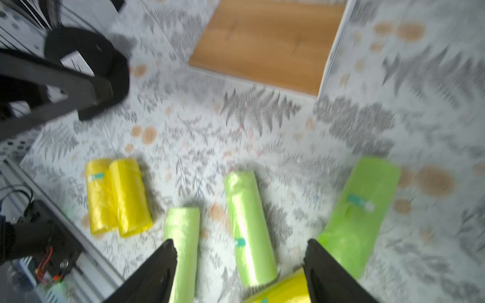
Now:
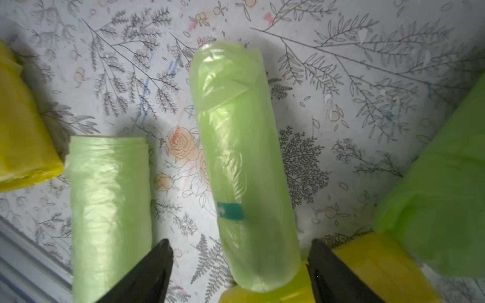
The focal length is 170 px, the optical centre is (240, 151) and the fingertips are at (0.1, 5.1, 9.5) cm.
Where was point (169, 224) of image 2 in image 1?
[206, 260]
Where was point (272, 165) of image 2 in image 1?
[260, 222]
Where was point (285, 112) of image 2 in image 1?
[267, 195]
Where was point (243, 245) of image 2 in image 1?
[247, 262]
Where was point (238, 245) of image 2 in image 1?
[244, 263]
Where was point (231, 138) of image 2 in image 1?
[240, 208]
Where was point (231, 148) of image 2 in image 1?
[241, 212]
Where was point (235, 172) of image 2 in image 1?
[242, 223]
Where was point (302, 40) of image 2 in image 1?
[272, 163]
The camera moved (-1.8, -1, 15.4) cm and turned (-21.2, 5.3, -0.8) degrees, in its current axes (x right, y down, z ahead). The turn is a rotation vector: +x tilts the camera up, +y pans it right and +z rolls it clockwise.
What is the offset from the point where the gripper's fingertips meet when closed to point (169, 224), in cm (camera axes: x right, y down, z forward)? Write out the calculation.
Same point in image 1: (206, 260)
Lens distortion: small, but non-square pixels can throw off triangulation
Estimated depth ≈ 16.3 cm
Right of the camera ≈ -6.7 cm
Down from the camera ≈ 6.5 cm
Offset = (right, down, depth) - fingertips = (-6.7, 6.5, 16.3) - (0.1, 5.1, 9.5) = (-6.8, 1.4, 6.8) cm
Between the fingers? no
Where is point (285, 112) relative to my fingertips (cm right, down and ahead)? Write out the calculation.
Same point in image 1: (267, 195)
Lens distortion: small
Without the rotation = (267, 195) rotated by (21.2, -5.3, 0.8) degrees = (250, 131)
Disparity in x = 250 - 285 = -35 px
Pixels from centre = 250 - 240 = 10 px
Depth = (focal length × move right - pixels from centre × move ahead) / disparity = (170 × (-1.8) - 10 × 15.4) / (-35) = (-306 - 154) / (-35) = -460 / (-35) = 13.1 cm
Right of the camera ≈ 3.5 cm
Down from the camera ≈ -2.8 cm
Offset = (right, down, depth) - fingertips = (3.5, -2.8, 13.1) - (0.1, 5.1, 9.5) = (3.4, -7.9, 3.6) cm
Between the fingers? no
